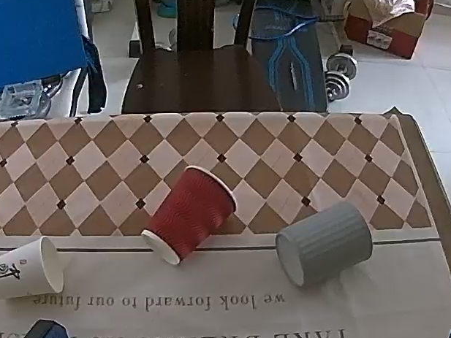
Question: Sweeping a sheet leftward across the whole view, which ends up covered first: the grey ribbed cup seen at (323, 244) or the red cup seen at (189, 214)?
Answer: the grey ribbed cup

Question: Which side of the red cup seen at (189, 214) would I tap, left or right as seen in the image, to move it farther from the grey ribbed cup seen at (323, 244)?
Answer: right

